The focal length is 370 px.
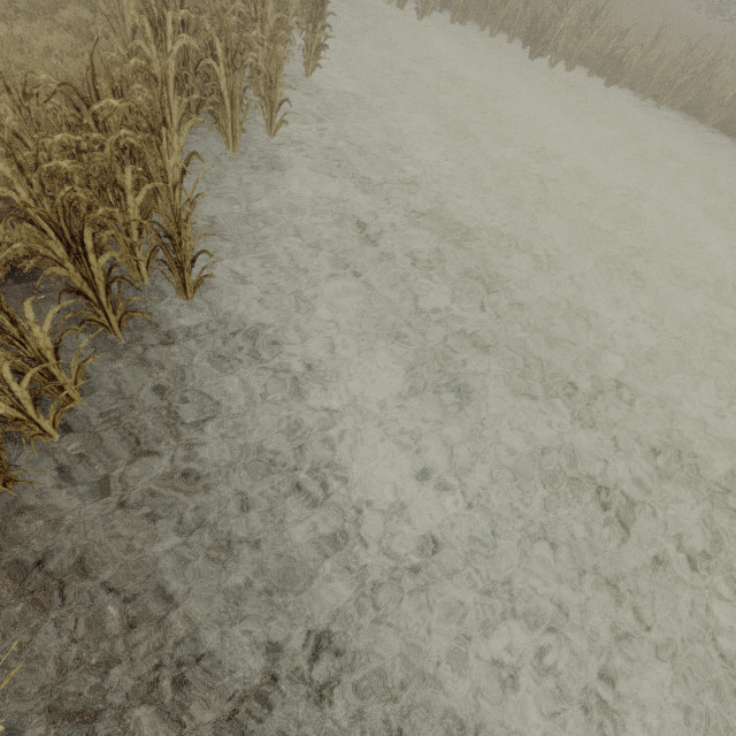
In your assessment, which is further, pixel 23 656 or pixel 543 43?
pixel 543 43

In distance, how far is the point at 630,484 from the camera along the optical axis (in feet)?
15.6

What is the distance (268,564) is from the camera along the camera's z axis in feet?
10.7

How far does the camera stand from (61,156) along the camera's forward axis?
358cm

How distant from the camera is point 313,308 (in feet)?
16.2

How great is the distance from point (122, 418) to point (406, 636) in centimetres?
333

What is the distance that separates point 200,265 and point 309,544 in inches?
146

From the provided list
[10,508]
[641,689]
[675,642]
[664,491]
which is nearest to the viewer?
[10,508]

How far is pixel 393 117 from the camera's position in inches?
341

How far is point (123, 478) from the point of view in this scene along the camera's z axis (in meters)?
3.32

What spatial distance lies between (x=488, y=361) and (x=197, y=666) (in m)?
4.57

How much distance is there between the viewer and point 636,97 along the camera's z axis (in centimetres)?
1399

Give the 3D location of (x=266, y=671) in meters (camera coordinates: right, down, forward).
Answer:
(-0.80, 2.37, 2.88)

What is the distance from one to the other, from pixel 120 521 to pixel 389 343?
11.3ft

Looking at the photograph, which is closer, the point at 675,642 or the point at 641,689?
the point at 641,689

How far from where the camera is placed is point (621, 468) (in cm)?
486

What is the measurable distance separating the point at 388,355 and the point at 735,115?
18.8 m

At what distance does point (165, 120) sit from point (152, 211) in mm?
892

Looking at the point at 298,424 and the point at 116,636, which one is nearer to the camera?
the point at 116,636

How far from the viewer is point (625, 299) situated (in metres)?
7.12

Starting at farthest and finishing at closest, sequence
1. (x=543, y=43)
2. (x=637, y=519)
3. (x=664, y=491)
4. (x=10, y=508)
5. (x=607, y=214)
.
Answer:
(x=543, y=43), (x=607, y=214), (x=664, y=491), (x=637, y=519), (x=10, y=508)

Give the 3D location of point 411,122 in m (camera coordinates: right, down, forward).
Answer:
(1.03, -5.86, 8.78)

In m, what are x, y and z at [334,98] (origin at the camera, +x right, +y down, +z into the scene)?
(-0.77, -6.13, 8.37)
